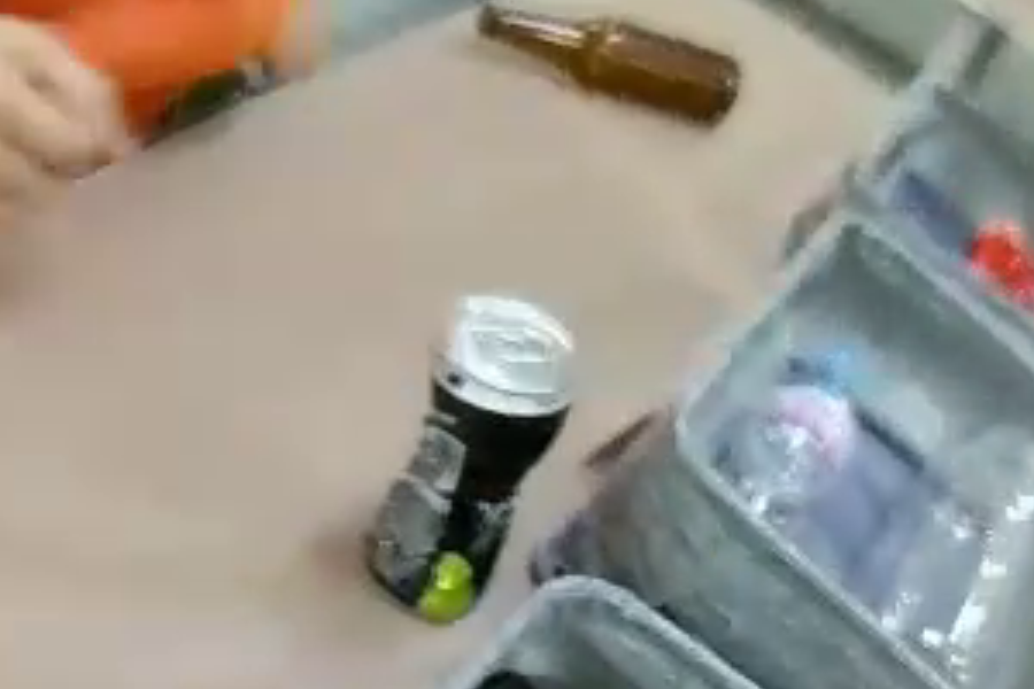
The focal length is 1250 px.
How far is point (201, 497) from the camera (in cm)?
52.8
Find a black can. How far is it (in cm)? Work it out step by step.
Location: (501, 387)
Opposite edges: (419, 437), (521, 478)
Size in the image = √((521 − 419)² + (478 − 437)²) = 110 px
Actual size ≈ 4.0 cm
Depth = focal length × actual size / size in the image = 1250 × 4.0 / 110 = 45.5 cm
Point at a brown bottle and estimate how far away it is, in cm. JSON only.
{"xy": [625, 60], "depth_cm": 82.6}
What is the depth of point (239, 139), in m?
0.70
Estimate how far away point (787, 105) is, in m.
0.93
